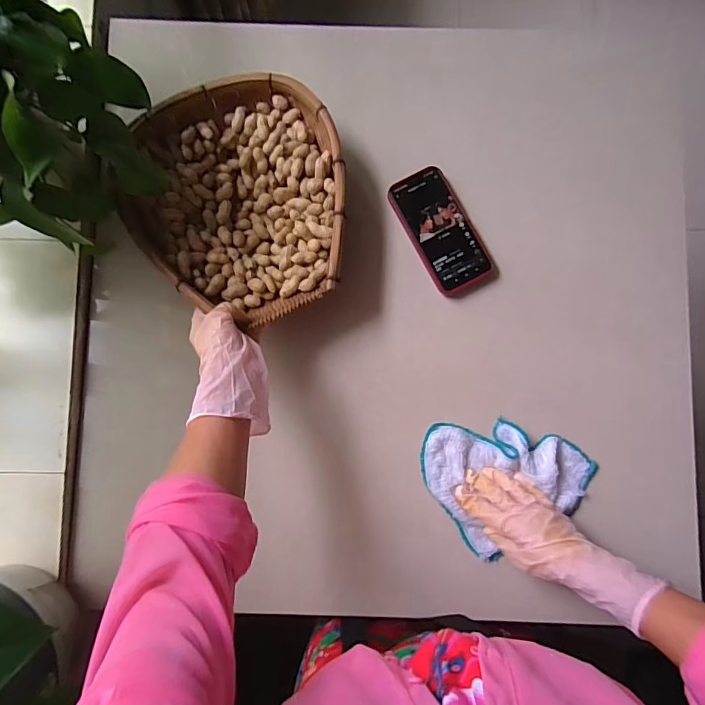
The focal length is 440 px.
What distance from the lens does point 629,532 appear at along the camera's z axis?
561 mm

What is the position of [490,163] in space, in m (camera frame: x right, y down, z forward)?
(0.195, -0.264, 0.630)

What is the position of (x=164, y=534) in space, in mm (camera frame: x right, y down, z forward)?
(-134, 130, 307)

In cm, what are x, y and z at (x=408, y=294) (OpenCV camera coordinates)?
(7.5, -7.6, 59.3)

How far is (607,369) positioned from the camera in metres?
0.598

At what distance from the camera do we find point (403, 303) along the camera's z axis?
594 millimetres

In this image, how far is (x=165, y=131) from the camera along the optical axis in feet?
1.886

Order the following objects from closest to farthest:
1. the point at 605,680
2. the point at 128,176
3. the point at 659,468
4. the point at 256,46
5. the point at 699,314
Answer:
the point at 605,680 → the point at 128,176 → the point at 659,468 → the point at 256,46 → the point at 699,314

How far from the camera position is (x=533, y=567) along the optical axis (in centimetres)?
47.8

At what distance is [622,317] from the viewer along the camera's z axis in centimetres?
60.0

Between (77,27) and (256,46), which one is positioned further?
(256,46)

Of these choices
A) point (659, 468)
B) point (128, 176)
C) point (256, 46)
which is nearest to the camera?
point (128, 176)

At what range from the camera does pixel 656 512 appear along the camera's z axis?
1.840 ft

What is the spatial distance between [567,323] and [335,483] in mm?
384

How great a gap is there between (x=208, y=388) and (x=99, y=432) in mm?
305

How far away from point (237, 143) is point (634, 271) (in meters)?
0.558

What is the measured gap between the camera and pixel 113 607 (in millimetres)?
270

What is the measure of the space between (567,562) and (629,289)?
37.3 cm

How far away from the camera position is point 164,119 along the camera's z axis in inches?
22.62

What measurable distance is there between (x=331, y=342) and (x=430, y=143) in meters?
0.320

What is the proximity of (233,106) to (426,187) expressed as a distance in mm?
273

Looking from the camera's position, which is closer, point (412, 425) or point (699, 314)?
point (412, 425)
